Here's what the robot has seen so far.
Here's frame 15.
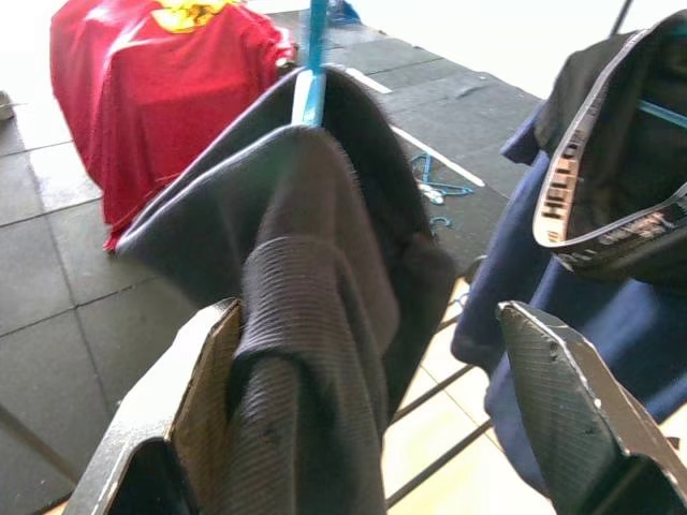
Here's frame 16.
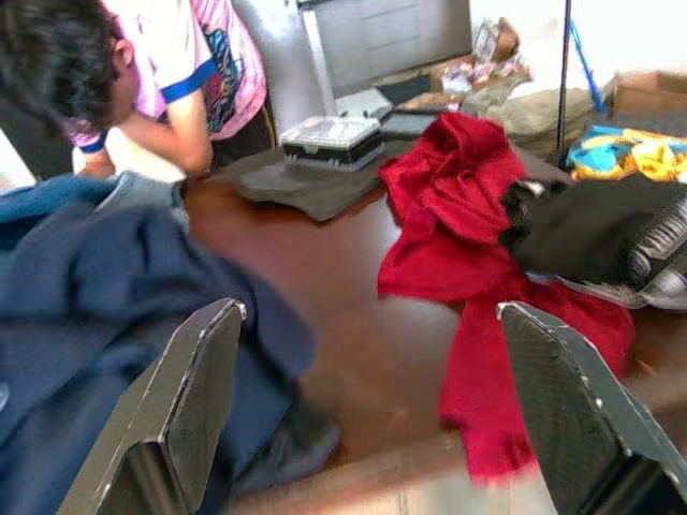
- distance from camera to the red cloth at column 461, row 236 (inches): 16.1
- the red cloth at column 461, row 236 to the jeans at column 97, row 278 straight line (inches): 12.0
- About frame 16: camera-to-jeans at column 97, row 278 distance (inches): 8.0
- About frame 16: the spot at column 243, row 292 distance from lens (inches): 10.4
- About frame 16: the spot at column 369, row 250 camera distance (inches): 18.7
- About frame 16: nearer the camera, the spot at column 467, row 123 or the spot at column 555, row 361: spot at column 555, row 361
